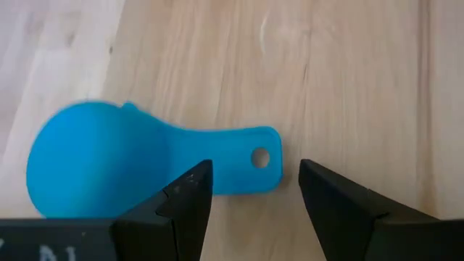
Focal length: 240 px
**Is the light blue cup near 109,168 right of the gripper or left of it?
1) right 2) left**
2)

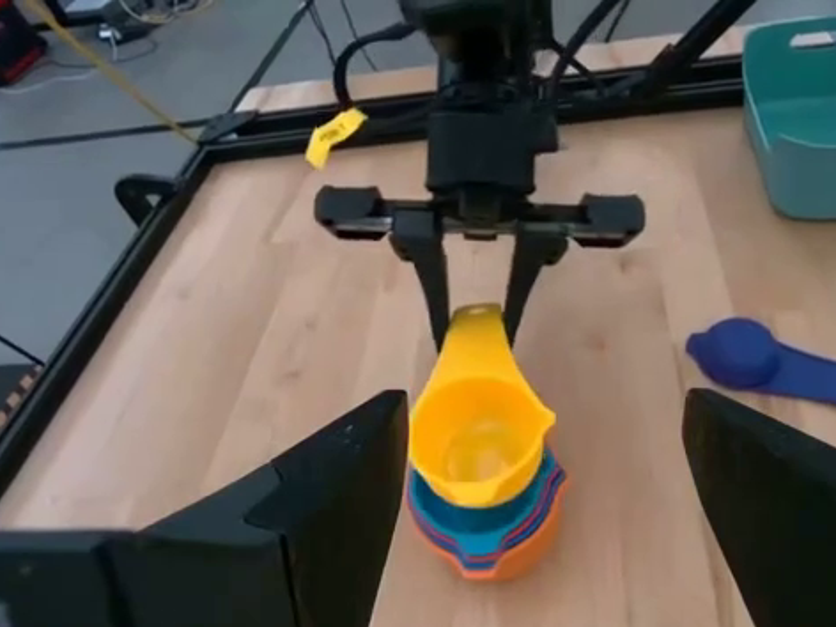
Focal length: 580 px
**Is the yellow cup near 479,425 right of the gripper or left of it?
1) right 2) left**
2)

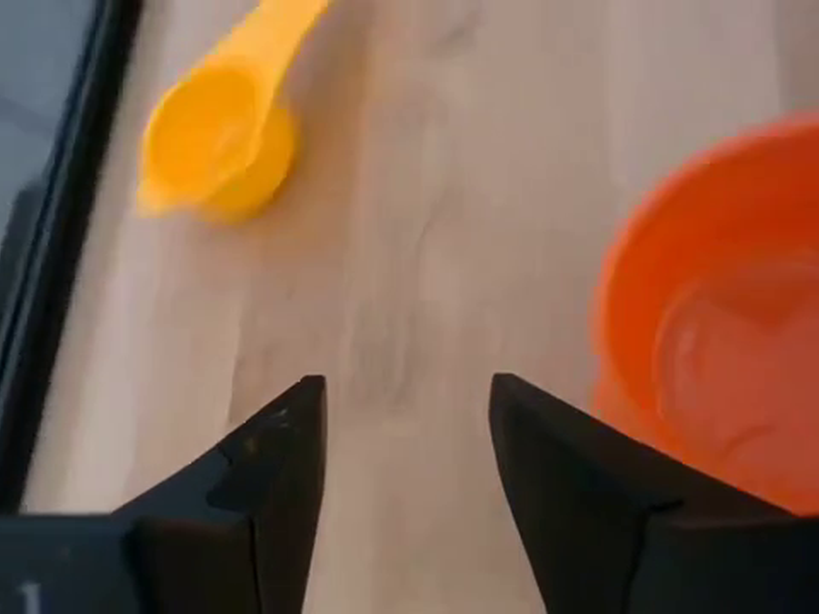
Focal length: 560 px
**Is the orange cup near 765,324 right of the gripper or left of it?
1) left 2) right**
2)

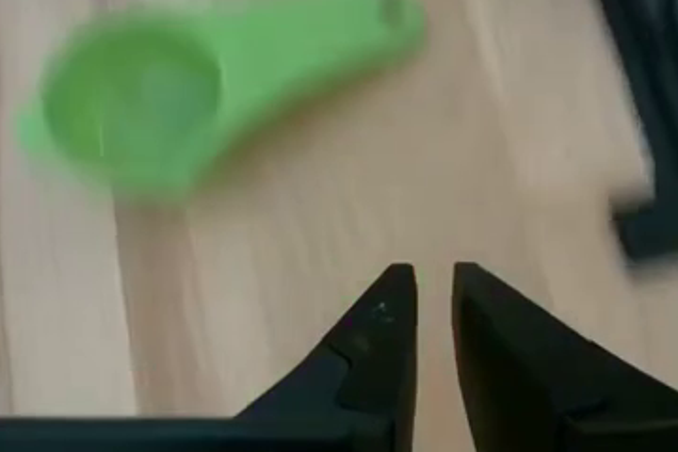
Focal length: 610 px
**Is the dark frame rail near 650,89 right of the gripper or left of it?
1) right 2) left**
1)

